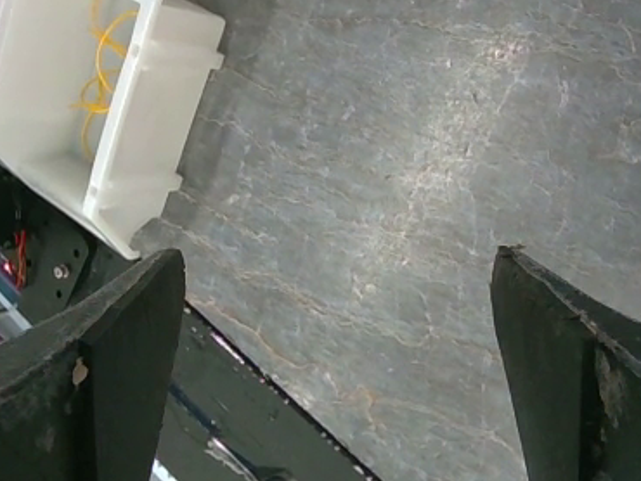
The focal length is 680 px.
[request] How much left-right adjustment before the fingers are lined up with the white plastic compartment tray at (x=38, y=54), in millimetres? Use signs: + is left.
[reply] 198
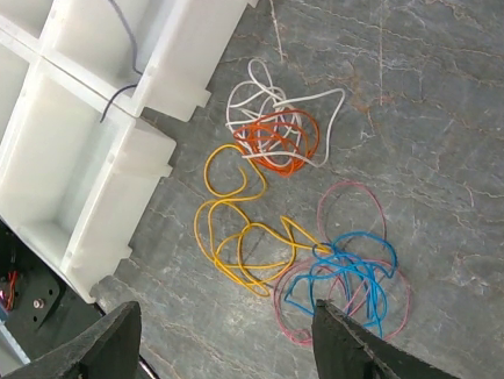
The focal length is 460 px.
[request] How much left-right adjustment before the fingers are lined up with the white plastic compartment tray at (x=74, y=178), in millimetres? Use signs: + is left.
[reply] 157
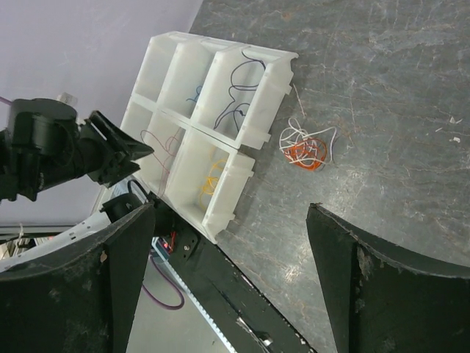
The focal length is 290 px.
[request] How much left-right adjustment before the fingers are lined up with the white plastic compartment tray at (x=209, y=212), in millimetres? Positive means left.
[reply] 36
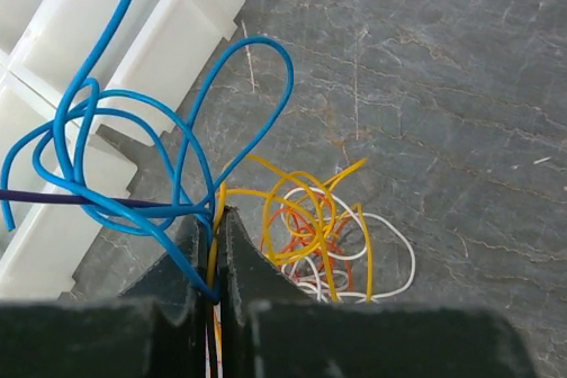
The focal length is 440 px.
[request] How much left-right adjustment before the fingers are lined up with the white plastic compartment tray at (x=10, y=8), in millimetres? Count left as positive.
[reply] 207
